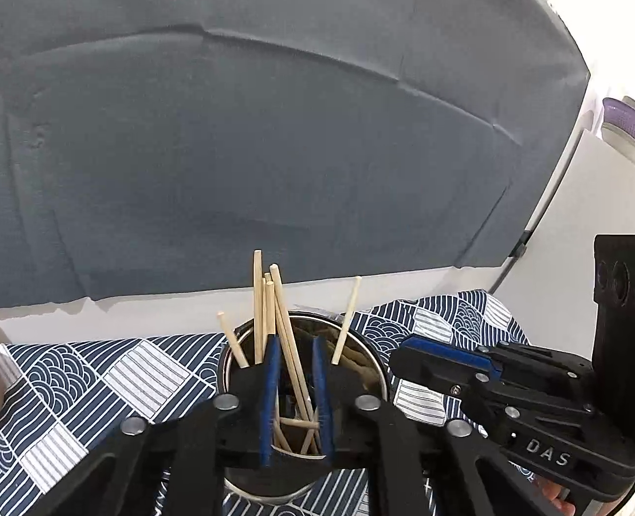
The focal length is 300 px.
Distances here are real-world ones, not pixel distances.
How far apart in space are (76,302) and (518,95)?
73.7 cm

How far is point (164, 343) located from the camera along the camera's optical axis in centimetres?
31.2

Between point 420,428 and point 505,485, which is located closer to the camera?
point 505,485

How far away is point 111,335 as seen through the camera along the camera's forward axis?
35.3 centimetres

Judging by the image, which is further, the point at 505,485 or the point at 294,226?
the point at 294,226

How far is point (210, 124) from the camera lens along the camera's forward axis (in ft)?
0.818

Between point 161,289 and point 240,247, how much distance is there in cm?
11.9

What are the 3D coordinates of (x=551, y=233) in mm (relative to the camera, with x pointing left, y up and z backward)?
(-664, 75, -663)

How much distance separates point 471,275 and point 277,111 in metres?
0.645

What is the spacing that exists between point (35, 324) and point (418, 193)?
60.0cm

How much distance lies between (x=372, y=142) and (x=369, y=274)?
24.6 cm

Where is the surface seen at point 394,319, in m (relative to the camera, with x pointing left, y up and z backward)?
(-0.120, -0.093, -0.451)

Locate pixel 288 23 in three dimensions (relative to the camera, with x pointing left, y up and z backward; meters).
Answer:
(0.021, 0.211, -0.211)

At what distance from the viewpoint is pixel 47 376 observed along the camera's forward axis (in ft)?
0.707

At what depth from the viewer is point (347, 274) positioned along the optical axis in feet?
1.611

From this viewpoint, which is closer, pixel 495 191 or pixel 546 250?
pixel 495 191

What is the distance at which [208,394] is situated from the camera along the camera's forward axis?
287mm

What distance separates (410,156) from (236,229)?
24.2 centimetres

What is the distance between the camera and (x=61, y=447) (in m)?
0.169

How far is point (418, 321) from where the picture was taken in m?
0.482

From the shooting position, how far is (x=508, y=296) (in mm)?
791

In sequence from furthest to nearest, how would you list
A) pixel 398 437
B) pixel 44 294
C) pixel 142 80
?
pixel 44 294, pixel 142 80, pixel 398 437

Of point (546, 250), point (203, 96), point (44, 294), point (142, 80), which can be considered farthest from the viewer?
point (546, 250)
